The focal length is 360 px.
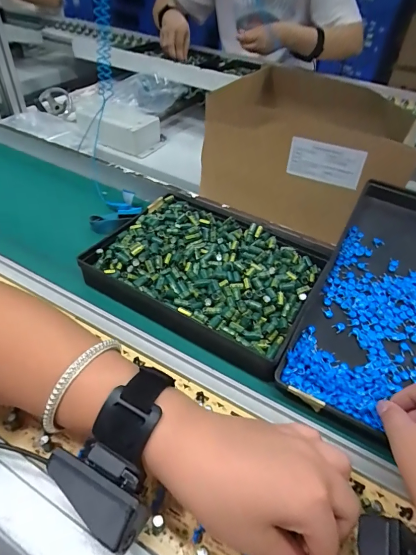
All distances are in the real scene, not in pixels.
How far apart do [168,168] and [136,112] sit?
0.15 metres

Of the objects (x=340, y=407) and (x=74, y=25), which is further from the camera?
(x=74, y=25)

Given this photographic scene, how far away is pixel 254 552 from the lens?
203 millimetres

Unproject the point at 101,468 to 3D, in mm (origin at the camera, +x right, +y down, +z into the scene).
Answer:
(-65, 117, 219)

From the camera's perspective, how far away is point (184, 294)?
0.35 metres

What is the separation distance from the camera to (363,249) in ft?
1.29

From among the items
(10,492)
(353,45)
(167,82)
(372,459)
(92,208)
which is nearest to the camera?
(10,492)

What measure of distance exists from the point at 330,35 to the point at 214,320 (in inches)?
40.79

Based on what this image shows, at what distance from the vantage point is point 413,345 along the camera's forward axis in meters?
0.33

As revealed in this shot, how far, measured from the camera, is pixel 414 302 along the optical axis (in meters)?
0.35

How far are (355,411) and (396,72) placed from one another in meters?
2.60

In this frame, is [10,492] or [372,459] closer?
[10,492]

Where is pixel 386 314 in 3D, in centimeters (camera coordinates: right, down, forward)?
(17.4, 3.6, 34.6)

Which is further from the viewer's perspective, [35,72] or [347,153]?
[35,72]

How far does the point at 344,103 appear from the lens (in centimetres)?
64.3

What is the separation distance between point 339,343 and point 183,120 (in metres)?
0.87

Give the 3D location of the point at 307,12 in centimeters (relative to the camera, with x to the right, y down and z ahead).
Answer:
(30.5, -80.9, 108.6)

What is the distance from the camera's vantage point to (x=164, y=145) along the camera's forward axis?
91.4 centimetres

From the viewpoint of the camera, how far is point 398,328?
0.34 meters

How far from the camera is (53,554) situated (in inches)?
8.81

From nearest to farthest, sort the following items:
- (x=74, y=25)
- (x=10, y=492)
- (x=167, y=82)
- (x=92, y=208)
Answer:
(x=10, y=492), (x=92, y=208), (x=167, y=82), (x=74, y=25)

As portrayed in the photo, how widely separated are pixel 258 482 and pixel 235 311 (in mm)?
170

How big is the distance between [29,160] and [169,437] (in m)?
0.56
